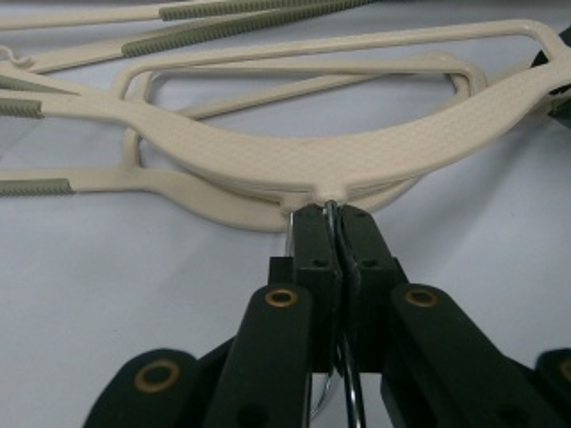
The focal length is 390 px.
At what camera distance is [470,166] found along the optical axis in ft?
0.506

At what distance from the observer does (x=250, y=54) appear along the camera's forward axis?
0.184 metres

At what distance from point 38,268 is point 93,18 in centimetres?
13.7

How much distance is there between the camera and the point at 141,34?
195mm

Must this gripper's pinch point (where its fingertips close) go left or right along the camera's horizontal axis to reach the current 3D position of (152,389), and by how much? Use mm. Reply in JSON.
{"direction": "left", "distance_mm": 30}

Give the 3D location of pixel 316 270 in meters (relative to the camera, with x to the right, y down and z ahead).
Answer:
(0.006, 0.011, 0.078)

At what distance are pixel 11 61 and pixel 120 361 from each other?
0.163 m

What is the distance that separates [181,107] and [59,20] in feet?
0.319

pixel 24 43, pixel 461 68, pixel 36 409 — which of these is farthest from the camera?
pixel 24 43

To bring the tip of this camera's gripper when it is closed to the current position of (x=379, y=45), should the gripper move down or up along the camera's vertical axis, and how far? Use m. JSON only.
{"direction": "up", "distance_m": 0.083}

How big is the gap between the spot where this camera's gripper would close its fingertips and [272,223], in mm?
39

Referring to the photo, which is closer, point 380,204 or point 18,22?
point 380,204

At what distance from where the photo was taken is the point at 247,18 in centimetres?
19.3

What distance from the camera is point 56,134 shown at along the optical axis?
0.178 m

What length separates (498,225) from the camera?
144 mm

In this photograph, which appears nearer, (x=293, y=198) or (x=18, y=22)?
(x=293, y=198)

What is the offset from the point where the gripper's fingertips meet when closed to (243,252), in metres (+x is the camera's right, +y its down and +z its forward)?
(-0.027, 0.007, 0.035)

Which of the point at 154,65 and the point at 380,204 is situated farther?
the point at 154,65

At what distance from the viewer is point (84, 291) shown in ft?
0.484

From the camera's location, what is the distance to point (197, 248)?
0.150 meters

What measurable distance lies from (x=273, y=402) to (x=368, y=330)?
0.104ft

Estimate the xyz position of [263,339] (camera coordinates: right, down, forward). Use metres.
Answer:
(-0.004, 0.020, 0.062)

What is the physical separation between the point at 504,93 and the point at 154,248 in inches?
5.03

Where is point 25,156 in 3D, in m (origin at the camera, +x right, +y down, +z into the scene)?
(-0.117, -0.026, 0.175)

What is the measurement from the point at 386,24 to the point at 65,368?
7.94 inches

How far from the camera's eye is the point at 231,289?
0.143m

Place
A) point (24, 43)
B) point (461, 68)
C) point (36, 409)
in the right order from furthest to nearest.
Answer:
point (24, 43) > point (461, 68) > point (36, 409)
